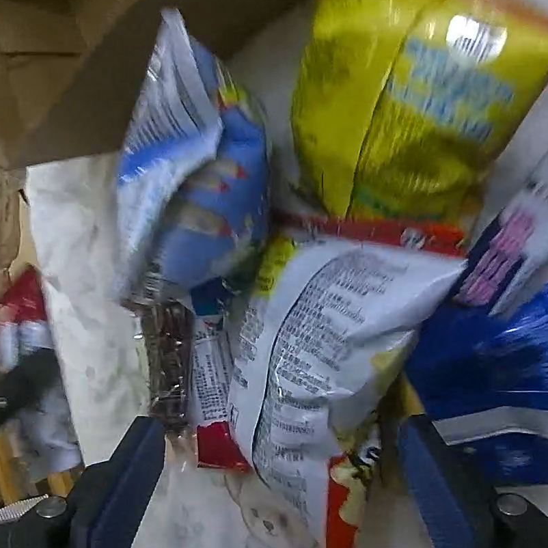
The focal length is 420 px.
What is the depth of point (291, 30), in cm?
17.4
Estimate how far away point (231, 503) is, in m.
0.213
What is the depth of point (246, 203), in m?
0.131
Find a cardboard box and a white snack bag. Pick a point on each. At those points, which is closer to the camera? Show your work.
Cardboard box: pixel (61, 46), depth ≈ 23.6 cm
White snack bag: pixel (334, 314), depth ≈ 12.1 cm
Compare the depths: 12.1 < 23.6
Closer: white snack bag
